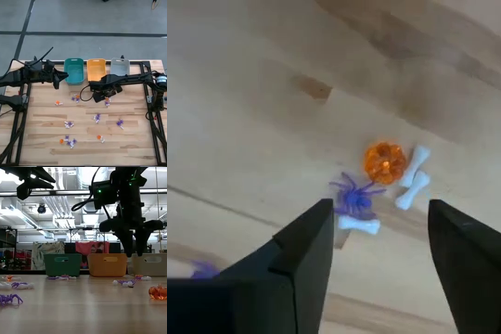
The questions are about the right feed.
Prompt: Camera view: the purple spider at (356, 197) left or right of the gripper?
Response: left

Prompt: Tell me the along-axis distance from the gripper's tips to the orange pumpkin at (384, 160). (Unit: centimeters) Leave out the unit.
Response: 6.3

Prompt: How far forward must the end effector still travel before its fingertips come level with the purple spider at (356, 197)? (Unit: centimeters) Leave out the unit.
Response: 6.2

